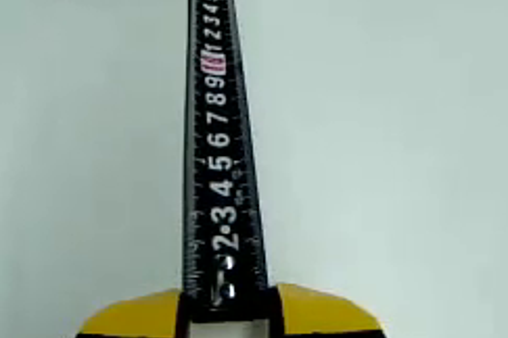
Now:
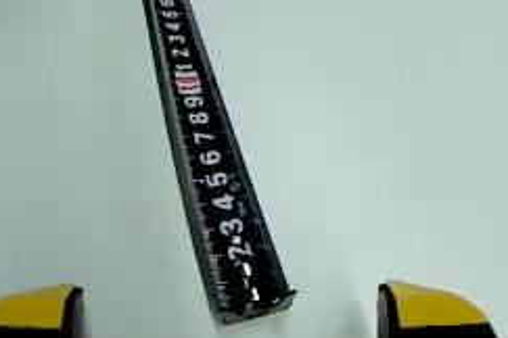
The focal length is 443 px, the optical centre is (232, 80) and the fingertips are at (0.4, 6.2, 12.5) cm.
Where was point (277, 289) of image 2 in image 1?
[256, 289]
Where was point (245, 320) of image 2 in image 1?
[219, 316]
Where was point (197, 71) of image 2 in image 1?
[225, 54]
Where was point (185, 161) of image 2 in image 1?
[191, 139]
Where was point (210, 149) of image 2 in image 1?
[220, 131]
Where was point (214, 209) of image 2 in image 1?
[209, 193]
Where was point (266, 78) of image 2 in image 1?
[305, 73]
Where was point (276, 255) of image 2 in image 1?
[263, 252]
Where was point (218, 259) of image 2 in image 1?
[199, 246]
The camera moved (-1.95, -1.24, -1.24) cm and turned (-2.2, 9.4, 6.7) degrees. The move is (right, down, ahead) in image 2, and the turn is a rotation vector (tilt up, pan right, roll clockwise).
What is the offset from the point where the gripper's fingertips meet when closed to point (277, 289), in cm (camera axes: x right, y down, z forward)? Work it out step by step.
In image 1: (256, 289)
Lens distortion: large, but it has little effect on this depth
Corrected for the turn = (256, 289) rotated by (2.2, -9.4, -6.7) degrees = (206, 269)
Shift in x = 206 - 277 = -71 px
Pixels from centre = 206 - 232 = -26 px
Depth = (focal length · move right - pixels from centre · move ahead) / shift = (443 · (-1.95) - (-26) · (-1.24)) / (-71) = (-863.85 - 32.24) / (-71) = -896.09 / (-71) = 12.6 cm
Right of the camera ≈ 1.4 cm
Down from the camera ≈ 6.5 cm
From the fingertips = (right, down, depth) - fingertips = (1.4, 6.5, 12.6) - (0.4, 6.2, 12.5) = (1.0, 0.3, 0.1) cm
Between the fingers? yes
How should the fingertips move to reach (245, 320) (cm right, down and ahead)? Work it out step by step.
In image 1: (219, 316)
Lens distortion: large, but it has little effect on this depth
Corrected for the turn = (219, 316) rotated by (2.2, -9.4, -6.7) degrees = (173, 302)
Shift in x = 173 - 245 = -72 px
Pixels from centre = 173 - 232 = -59 px
Depth = (focal length · move right - pixels from centre · move ahead) / shift = (443 · (-1.95) - (-59) · (-1.24)) / (-72) = (-863.85 - 73.16) / (-72) = -937.01 / (-72) = 13.0 cm
Right of the camera ≈ 0.4 cm
Down from the camera ≈ 7.9 cm
From the fingertips = (right, down, depth) - fingertips = (0.4, 7.9, 13.0) - (0.4, 6.2, 12.5) = (0.0, 1.7, 0.5) cm
Between the fingers? maybe
